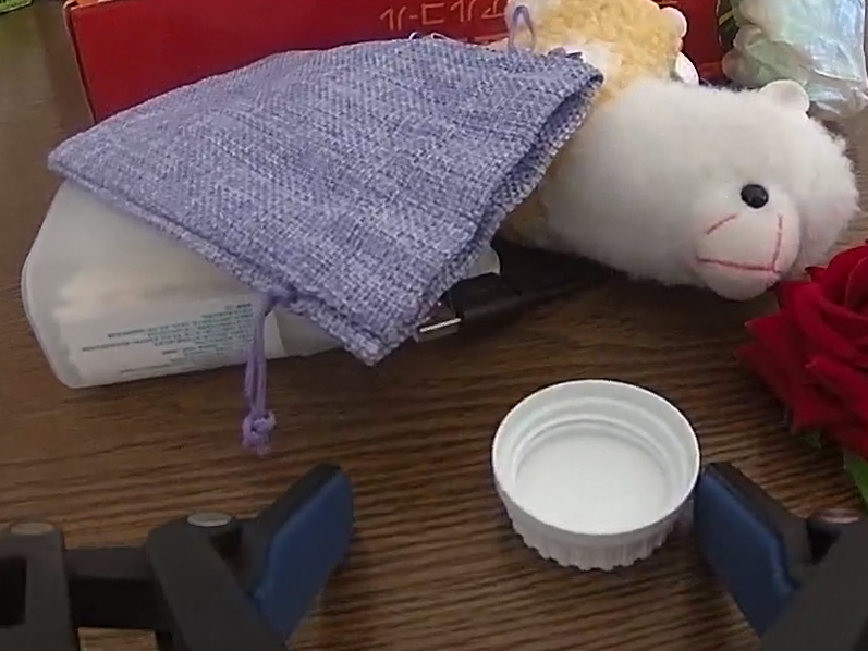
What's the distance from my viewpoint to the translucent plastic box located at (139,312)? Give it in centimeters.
18.2

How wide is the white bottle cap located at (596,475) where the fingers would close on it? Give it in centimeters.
4.0

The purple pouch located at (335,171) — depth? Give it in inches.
7.3

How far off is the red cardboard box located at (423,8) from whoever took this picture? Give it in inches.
11.6

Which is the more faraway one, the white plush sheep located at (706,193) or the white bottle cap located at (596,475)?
white plush sheep

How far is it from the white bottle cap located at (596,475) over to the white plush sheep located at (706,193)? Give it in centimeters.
7.7

